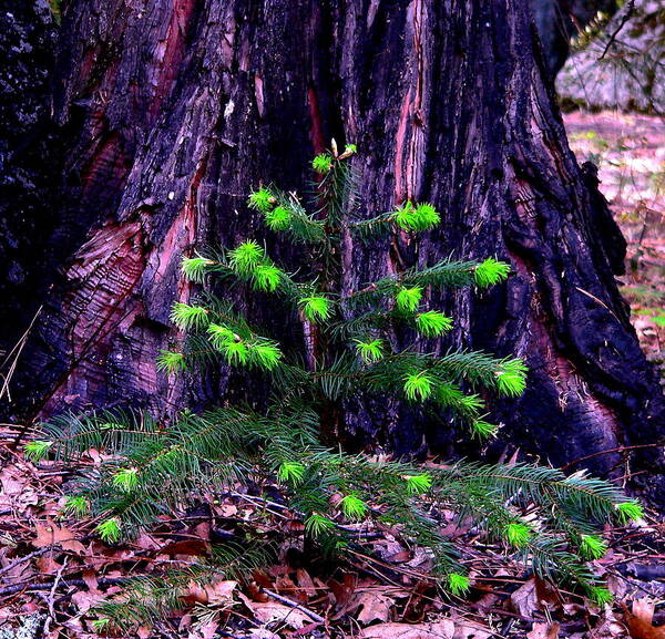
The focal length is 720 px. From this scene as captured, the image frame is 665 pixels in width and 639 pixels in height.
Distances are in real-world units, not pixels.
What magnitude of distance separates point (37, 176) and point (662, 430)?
10.3 ft

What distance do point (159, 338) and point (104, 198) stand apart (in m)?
0.64

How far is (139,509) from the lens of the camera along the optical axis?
204 centimetres

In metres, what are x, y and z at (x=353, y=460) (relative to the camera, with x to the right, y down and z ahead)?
(0.06, 0.43, 2.19)

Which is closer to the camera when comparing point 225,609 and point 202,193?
point 225,609

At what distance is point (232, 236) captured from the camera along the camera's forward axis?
9.88 ft

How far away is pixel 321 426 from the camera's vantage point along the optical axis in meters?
2.49

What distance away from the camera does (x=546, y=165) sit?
10.6 ft

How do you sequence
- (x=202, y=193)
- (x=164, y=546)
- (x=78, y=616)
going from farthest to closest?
1. (x=202, y=193)
2. (x=164, y=546)
3. (x=78, y=616)

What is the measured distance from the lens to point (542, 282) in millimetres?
3184

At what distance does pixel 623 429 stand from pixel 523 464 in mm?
951

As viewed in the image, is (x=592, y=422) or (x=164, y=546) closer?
(x=164, y=546)

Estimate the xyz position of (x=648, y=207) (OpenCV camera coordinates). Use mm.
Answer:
(4086, -1445, 9336)

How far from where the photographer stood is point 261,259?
7.86 ft

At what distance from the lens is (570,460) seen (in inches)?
124

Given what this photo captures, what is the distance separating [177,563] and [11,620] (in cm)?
50

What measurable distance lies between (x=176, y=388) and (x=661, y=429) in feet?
7.10

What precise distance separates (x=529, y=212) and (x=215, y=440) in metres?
1.79

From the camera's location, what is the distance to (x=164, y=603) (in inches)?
83.4

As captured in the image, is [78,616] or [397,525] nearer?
[78,616]

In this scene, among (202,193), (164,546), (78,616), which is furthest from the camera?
(202,193)

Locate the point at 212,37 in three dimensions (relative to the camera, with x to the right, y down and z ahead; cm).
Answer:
(-49, -115, 295)

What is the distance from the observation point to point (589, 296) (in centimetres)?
324
